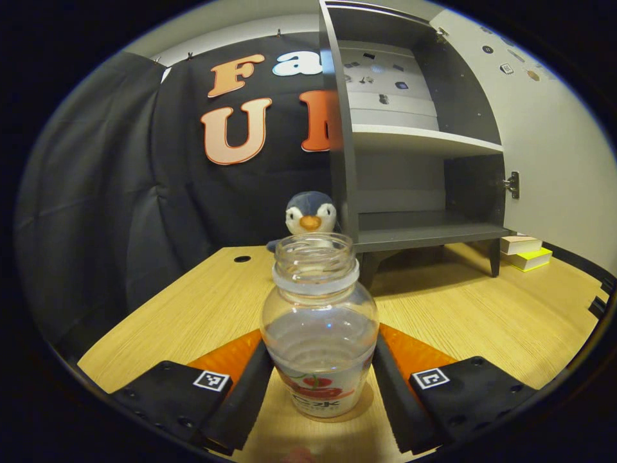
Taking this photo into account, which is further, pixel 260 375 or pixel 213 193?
pixel 213 193

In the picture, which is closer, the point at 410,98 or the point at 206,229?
the point at 410,98

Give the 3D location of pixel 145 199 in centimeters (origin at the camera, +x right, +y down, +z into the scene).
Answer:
(-69.5, -15.4, 66.1)

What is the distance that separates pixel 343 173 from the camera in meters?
0.317

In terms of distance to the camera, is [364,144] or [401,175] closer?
[364,144]

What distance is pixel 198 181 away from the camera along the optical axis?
786mm

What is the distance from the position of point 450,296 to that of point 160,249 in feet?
3.292

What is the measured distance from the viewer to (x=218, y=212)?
808mm

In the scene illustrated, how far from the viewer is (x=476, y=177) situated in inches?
14.32

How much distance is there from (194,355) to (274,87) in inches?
39.13

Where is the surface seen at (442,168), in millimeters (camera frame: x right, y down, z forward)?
(399, -216, 495)

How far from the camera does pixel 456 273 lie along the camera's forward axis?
0.394 m

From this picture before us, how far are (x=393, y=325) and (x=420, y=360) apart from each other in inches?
9.38

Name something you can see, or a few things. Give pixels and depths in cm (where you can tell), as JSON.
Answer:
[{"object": "plush penguin", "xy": [308, 215], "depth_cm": 35.9}, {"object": "wooden table", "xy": [488, 314]}, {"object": "cabinet", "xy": [418, 138], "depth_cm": 27.9}, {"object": "coaster", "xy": [355, 412]}, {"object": "bottle", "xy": [319, 338], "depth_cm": 9.3}]

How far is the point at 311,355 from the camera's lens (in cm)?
9.2

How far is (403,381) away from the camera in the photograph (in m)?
0.063

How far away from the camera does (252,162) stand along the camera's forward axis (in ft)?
2.403

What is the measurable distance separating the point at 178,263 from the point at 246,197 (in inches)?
18.25
